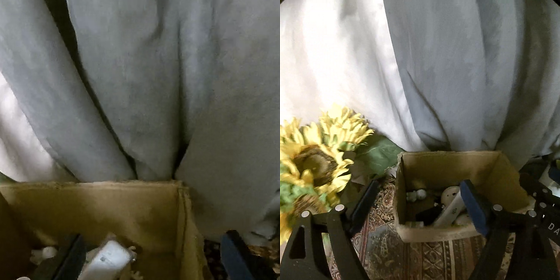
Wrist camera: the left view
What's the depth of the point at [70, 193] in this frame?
24.4 cm
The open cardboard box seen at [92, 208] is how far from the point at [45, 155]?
13.0 cm
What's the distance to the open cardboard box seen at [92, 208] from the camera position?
25.4 cm
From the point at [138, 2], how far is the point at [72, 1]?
5.0 cm
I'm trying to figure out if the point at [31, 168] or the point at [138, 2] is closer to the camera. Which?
the point at [138, 2]
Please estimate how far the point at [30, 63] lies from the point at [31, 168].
18.7 cm
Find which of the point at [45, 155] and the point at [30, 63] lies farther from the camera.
the point at [45, 155]
